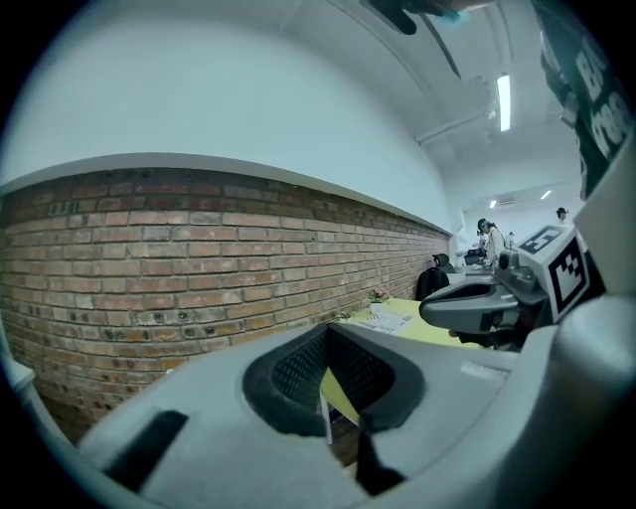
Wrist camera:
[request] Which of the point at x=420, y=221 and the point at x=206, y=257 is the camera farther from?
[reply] the point at x=420, y=221
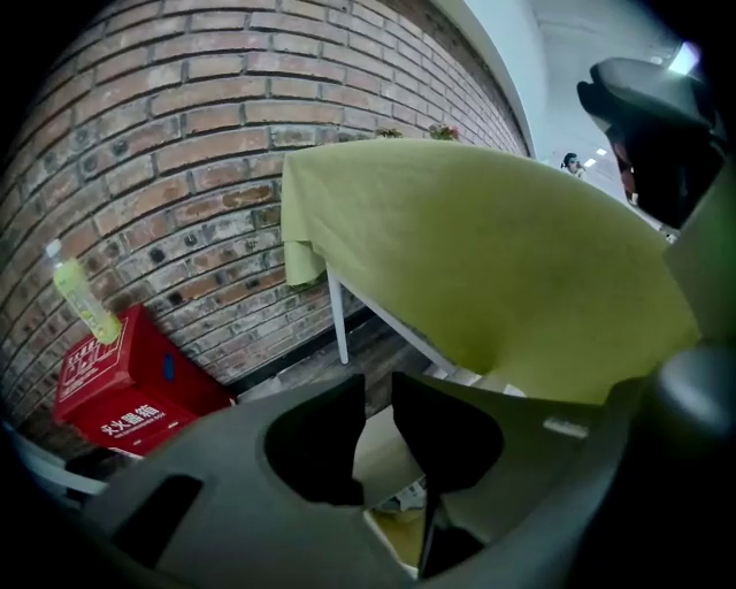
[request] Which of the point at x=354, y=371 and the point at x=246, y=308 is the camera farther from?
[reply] the point at x=354, y=371
